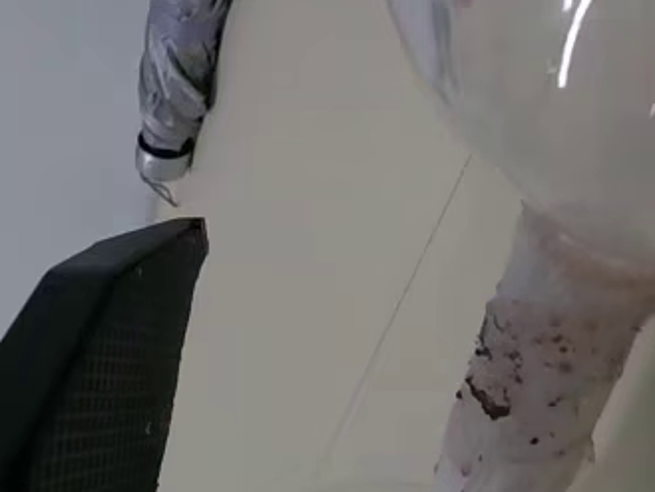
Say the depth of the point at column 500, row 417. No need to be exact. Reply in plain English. Around 4 inches.
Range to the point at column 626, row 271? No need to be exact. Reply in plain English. Roughly 3 inches from the viewpoint.
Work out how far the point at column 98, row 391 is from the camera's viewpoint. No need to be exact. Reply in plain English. 3 inches, roughly.
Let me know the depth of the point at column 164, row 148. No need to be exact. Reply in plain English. Estimated at 20 inches.
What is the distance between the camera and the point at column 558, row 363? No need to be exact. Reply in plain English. Approximately 4 inches.
